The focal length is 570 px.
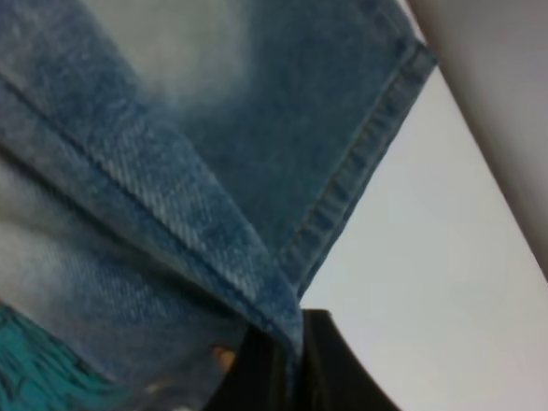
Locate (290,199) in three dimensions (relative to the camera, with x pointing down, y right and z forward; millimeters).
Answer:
(-3, 9, 289)

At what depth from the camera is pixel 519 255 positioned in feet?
1.275

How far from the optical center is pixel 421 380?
1.139 feet

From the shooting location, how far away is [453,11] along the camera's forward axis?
0.320 m

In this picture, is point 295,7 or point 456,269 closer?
point 295,7

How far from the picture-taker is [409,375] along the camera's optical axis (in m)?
0.342

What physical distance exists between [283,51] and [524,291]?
0.787 ft

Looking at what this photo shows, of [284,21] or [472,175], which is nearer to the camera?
[284,21]

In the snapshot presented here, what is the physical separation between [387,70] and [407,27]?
3.0cm

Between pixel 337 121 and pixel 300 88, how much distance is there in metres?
0.028

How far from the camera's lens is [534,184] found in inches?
14.76

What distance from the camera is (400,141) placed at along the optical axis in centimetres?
32.9

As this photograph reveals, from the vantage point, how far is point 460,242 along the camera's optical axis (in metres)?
0.359

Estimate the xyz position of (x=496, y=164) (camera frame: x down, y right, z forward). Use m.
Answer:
(-0.027, 0.149, 0.386)

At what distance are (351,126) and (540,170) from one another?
0.455 ft

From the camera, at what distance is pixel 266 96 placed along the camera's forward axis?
281mm

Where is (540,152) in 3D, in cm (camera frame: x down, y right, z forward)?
(-3.2, 16.2, 35.1)

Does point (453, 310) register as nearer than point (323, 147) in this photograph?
No

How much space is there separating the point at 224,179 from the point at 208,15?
0.076 metres

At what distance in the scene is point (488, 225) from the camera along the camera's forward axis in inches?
14.63

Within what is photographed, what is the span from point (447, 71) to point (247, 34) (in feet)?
0.471
